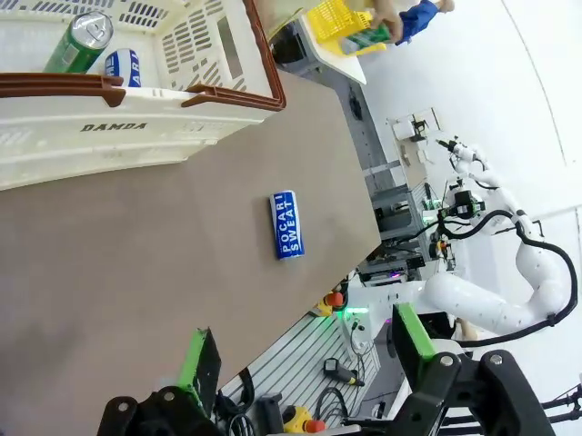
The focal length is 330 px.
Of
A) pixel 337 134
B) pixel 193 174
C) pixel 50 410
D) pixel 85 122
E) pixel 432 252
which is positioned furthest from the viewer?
pixel 432 252

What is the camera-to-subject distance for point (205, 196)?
0.522 meters

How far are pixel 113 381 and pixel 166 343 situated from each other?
9.6 centimetres

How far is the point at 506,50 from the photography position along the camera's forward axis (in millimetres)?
3225

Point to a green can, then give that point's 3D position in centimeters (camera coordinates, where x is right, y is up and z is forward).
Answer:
(80, 41), at (-21.3, 19.1, 23.3)

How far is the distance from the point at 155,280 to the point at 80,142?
0.223 metres

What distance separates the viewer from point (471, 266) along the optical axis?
374.3 centimetres

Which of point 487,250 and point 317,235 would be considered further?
point 487,250

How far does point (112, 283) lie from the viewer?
1.180 feet

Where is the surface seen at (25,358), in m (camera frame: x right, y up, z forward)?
(-0.288, -0.131, 0.245)

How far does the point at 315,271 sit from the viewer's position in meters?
0.771

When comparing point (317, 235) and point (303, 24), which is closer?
point (317, 235)

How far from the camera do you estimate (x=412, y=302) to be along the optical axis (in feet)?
3.236

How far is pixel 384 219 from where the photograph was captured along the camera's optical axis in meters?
3.289

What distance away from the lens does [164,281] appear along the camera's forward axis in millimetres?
427

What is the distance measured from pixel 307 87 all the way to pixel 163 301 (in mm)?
797

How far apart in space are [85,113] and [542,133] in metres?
4.802

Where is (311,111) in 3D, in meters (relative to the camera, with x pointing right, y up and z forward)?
(0.043, 0.370, 0.932)
